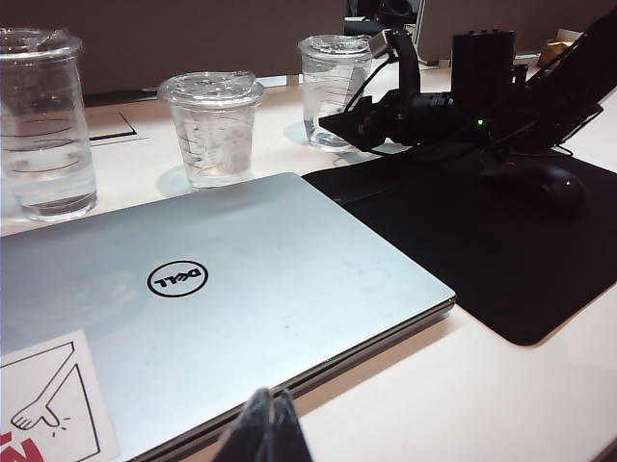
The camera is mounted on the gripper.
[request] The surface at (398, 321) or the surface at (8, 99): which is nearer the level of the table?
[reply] The surface at (398, 321).
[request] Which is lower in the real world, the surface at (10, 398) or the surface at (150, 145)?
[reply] The surface at (150, 145).
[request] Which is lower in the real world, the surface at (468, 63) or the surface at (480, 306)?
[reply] The surface at (480, 306).
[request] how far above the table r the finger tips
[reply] 13.5cm.
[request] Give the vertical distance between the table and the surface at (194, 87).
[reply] 10.7cm.
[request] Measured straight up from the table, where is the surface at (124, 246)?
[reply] 1.9cm.
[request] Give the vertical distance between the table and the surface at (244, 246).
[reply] 1.9cm.
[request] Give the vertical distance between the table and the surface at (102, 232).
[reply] 1.9cm.
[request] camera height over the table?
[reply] 21.9cm.
